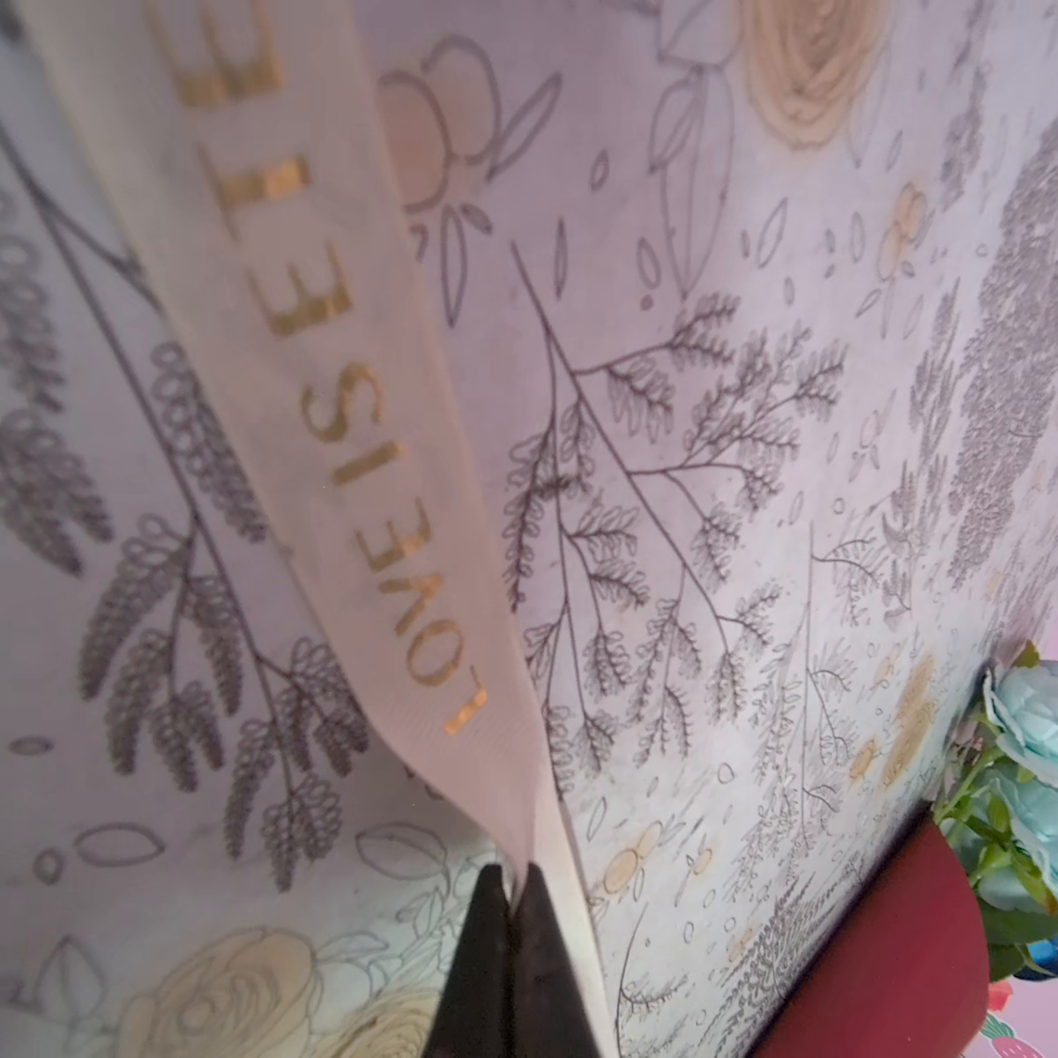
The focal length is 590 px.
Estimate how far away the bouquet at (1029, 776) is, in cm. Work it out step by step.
Physical size ≈ 15.4 cm
Edge pixels: (1011, 975), (1040, 656)
Apparent size = √((1040 - 1011)² + (975 - 656)²) = 320 px
Depth = focal length × physical size / apparent size = 590 × 15.4 / 320 = 28.4 cm
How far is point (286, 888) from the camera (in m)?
0.081
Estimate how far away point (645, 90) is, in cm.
7.3
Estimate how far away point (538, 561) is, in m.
0.089
